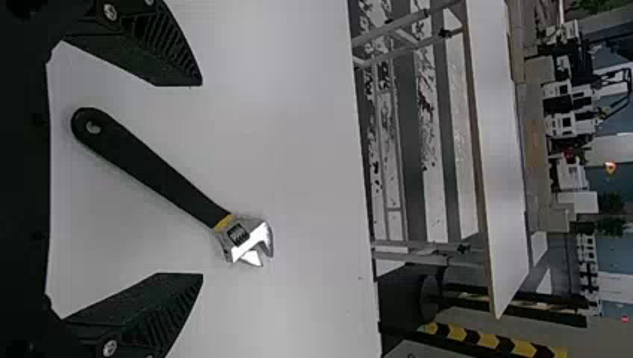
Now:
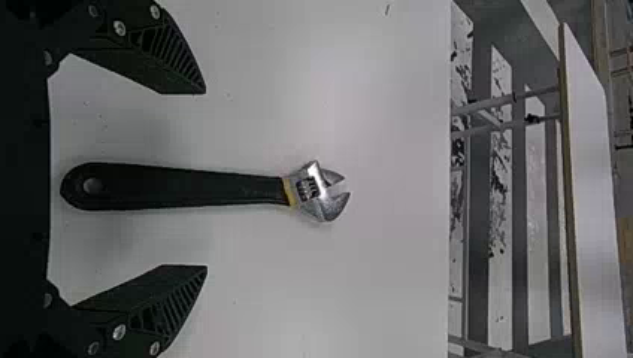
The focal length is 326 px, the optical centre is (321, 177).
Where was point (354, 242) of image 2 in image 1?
[268, 138]
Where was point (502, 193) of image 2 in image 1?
[429, 111]
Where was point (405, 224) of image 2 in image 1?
[315, 122]
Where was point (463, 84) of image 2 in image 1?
[383, 7]
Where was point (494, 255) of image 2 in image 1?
[427, 169]
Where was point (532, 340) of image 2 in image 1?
[464, 235]
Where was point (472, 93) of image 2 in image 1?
[393, 15]
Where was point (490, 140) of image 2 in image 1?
[413, 61]
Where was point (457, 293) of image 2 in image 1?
[396, 205]
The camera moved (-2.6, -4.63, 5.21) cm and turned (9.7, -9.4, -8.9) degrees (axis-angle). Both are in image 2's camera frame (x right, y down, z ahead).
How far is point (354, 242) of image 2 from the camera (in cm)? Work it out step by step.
Match in image 1: (268, 138)
Lens distortion: small
Without the rotation = (268, 138) rotated by (-9.7, 9.4, 8.9) degrees = (324, 190)
Disparity in y = 190 - 242 = -52 px
Pixels from centre = 190 - 177 = 13 px
Depth = (focal length * move down - pixels from centre * move ahead) / disparity = (326 * (-4.63) - 13 * 5.21) / (-52) = (-1509.38 - 67.73) / (-52) = -1577.11 / (-52) = 30.3 cm
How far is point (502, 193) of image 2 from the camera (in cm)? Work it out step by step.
Match in image 1: (429, 111)
Lens distortion: small
Without the rotation = (429, 111) rotated by (-9.7, 9.4, 8.9) degrees = (495, 187)
Disparity in x = 495 - 502 = -7 px, too small to triangulate
Depth by eye ≈ 240.9 cm
